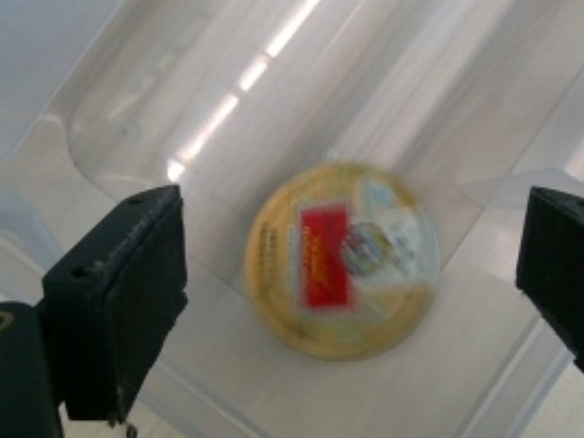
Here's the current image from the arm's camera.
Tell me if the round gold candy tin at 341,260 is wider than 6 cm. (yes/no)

yes

